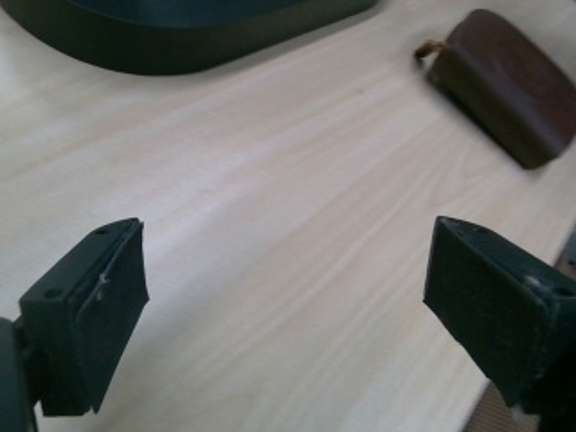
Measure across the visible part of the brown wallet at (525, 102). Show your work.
Actual size ≈ 9.9 cm
Edges: (452, 34), (567, 142)
Apparent size = √((567 - 452)² + (142 - 34)²) = 158 px
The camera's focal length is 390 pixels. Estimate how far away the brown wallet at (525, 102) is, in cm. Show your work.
Distance from the camera = focal length × actual size / apparent size = 390 × 9.9 / 158 = 24.4 cm
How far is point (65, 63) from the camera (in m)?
0.18
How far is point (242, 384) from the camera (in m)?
0.14
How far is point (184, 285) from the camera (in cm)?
15.3
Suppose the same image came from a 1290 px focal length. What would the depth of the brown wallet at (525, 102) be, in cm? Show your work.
Distance from the camera = focal length × actual size / apparent size = 1290 × 9.9 / 158 = 80.8 cm
